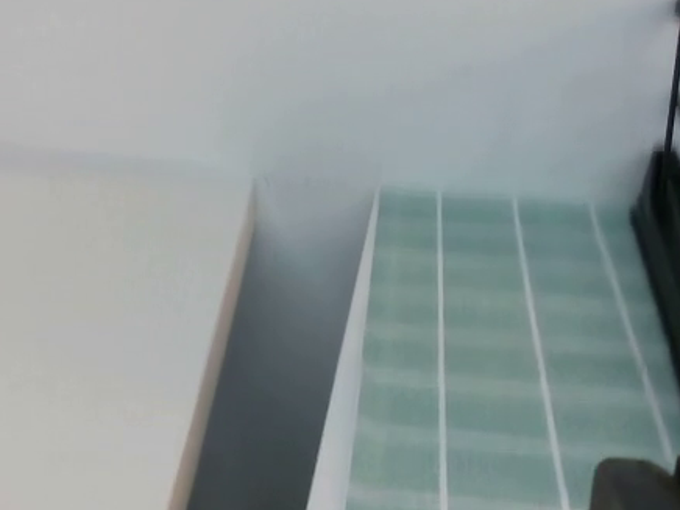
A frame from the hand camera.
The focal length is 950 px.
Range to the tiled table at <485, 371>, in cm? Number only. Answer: 42.3
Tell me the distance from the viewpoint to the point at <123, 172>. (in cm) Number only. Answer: 58.8
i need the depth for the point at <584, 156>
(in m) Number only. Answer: 0.556
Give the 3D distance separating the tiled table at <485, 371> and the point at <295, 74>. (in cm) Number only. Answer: 21.8
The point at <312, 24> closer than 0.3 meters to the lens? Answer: no
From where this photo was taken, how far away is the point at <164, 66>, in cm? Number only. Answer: 55.2
